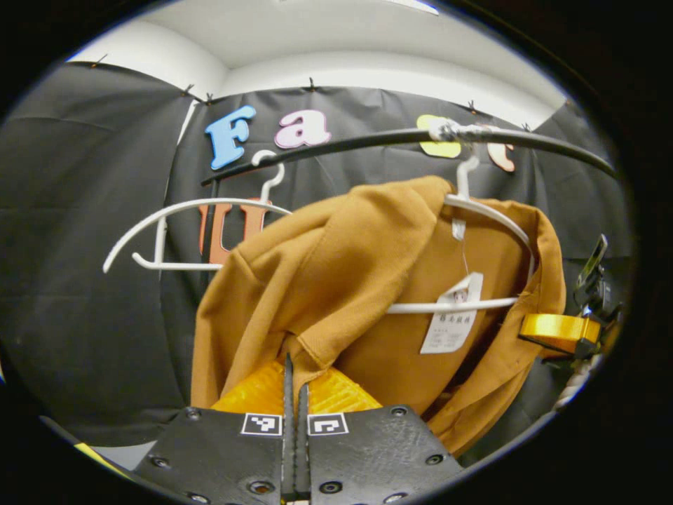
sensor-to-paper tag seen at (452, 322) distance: 150 millimetres
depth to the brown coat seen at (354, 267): 117 millimetres
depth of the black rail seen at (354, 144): 201 millimetres
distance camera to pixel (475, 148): 146 millimetres
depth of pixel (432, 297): 146 millimetres
